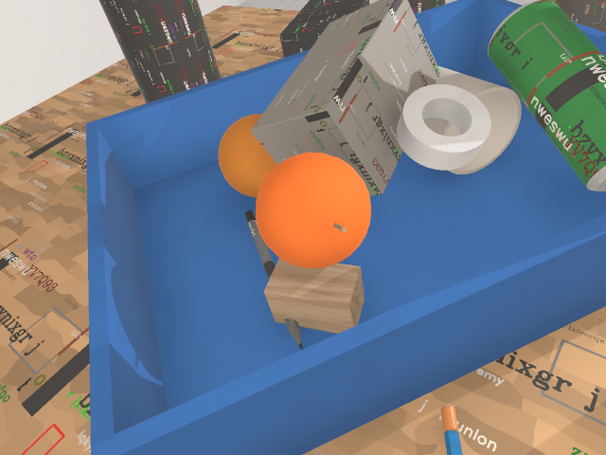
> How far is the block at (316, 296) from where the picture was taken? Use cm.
25.2 cm
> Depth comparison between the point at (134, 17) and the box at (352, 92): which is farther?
the point at (134, 17)
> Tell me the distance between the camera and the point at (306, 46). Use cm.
48.5 cm
